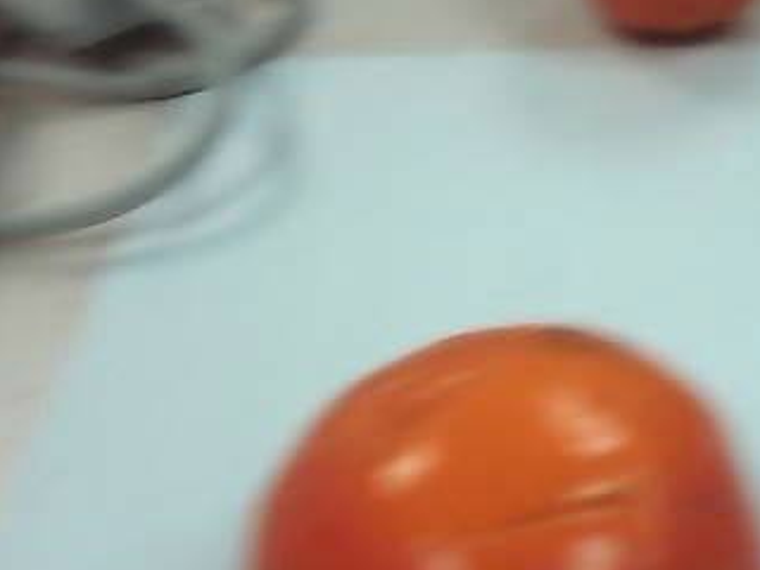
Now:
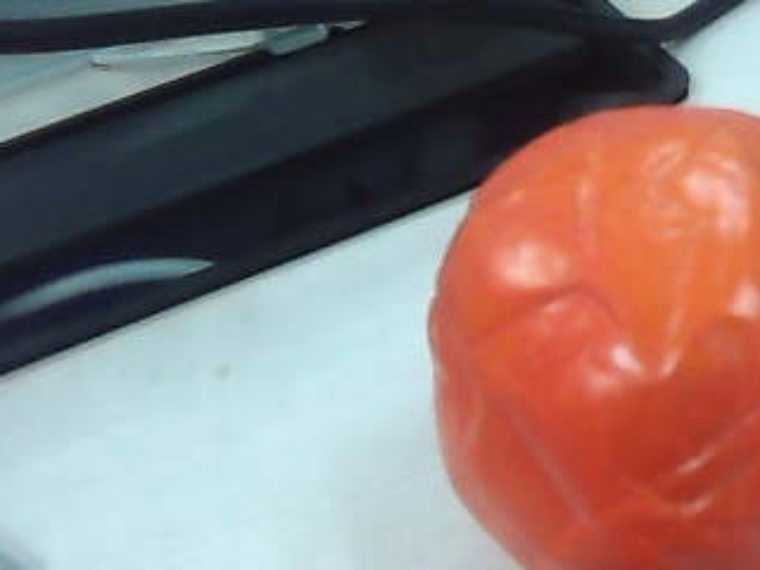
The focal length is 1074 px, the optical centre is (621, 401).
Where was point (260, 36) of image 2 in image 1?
out of view
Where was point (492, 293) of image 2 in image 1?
out of view
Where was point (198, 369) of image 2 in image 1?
out of view
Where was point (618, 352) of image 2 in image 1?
out of view
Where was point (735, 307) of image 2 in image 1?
out of view
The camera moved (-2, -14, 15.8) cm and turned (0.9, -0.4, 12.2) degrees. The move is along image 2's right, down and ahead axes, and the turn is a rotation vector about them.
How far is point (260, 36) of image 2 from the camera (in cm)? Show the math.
In image 1: out of view, so can't triangulate
Depth by eye ≈ 32.3 cm
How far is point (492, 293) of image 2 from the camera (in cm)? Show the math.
In image 1: out of view, so can't triangulate
Depth by eye ≈ 13.9 cm
